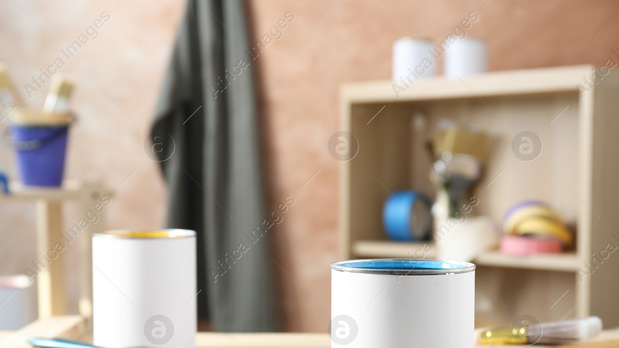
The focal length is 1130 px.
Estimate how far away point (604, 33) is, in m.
1.798
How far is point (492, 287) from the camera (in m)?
1.939
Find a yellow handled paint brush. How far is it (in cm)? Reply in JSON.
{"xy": [544, 333], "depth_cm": 109.0}
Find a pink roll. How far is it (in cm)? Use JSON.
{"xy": [529, 245], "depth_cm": 173.8}
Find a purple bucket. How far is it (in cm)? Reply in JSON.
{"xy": [40, 153], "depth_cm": 175.1}
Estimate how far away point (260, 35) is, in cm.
214.6
